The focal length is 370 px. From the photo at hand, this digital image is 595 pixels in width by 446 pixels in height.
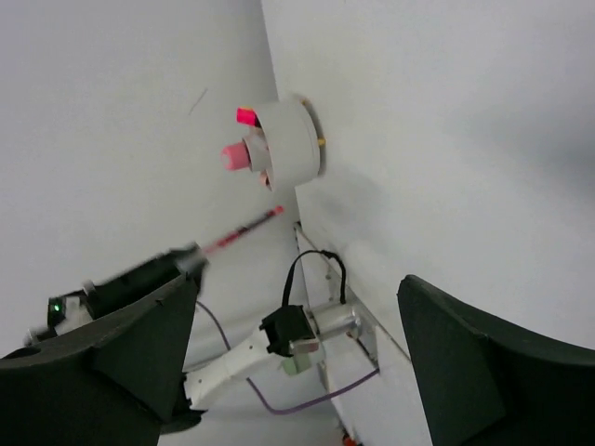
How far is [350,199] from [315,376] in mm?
879

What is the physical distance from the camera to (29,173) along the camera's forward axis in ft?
2.46

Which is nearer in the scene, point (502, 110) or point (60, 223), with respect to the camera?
point (502, 110)

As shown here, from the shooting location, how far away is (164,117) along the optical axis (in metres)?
0.80

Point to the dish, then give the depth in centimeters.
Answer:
(296,139), 57.1 centimeters

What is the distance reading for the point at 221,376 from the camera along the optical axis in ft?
2.16

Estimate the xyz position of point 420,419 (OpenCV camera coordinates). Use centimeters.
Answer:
(17.3, 28.6, 53.9)

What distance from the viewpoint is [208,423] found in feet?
3.88

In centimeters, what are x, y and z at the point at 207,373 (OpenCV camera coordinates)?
(-17.8, 27.1, 67.3)

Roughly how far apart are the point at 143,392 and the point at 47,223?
877 millimetres

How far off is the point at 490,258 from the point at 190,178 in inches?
28.14

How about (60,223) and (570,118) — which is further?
(60,223)

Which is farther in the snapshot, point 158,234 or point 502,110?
point 158,234

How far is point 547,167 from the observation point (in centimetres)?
23.6

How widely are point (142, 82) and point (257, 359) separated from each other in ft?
1.98

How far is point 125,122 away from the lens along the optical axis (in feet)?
2.54

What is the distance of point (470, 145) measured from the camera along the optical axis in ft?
0.96

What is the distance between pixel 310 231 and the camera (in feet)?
2.75
